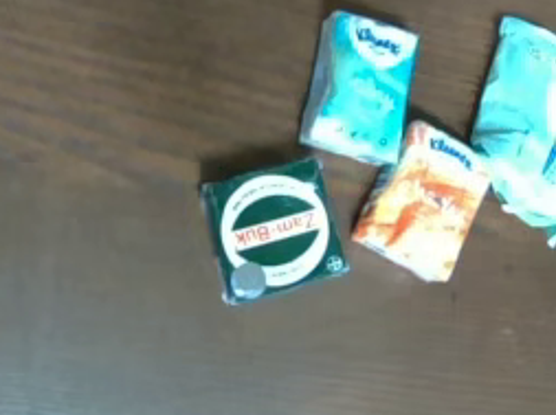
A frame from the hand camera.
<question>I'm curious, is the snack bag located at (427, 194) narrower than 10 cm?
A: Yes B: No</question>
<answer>A</answer>
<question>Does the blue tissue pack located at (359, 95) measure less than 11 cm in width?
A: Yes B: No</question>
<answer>A</answer>
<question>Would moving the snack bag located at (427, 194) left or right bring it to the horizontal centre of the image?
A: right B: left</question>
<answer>B</answer>
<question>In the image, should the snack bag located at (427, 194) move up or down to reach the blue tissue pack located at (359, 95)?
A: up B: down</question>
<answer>A</answer>
